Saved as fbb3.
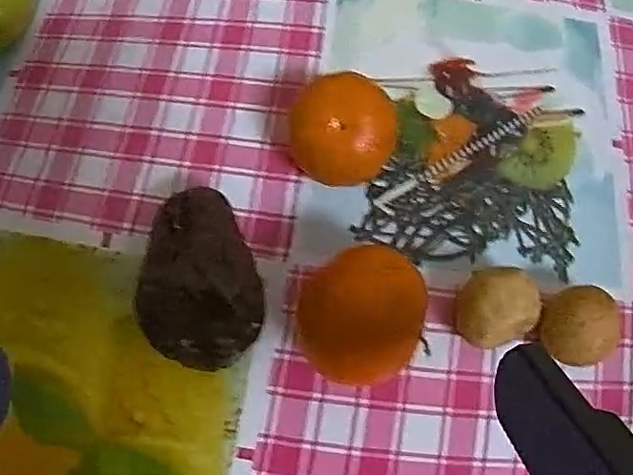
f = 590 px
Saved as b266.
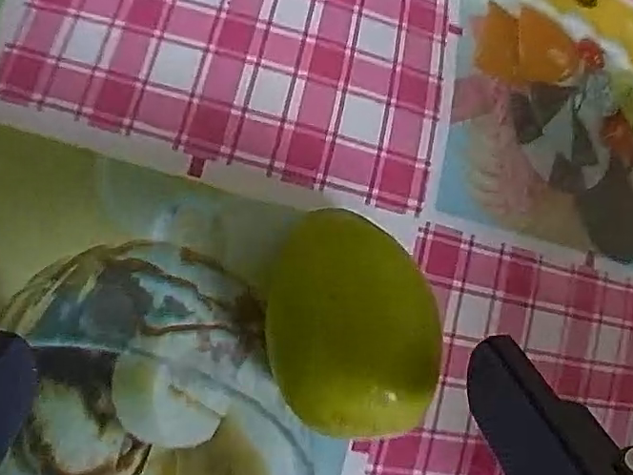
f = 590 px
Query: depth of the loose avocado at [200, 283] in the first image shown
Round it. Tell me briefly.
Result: Maybe 6 inches.
